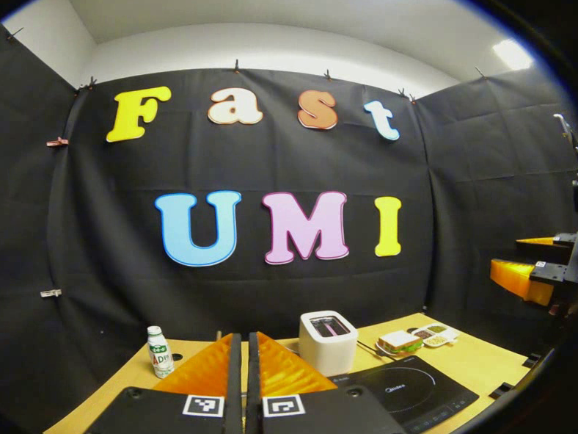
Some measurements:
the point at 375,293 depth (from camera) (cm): 102.1
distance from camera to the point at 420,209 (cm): 112.9
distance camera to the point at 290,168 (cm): 97.5
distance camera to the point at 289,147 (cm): 98.0
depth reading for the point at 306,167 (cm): 99.3
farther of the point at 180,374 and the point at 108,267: point at 108,267
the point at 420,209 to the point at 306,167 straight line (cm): 67.2
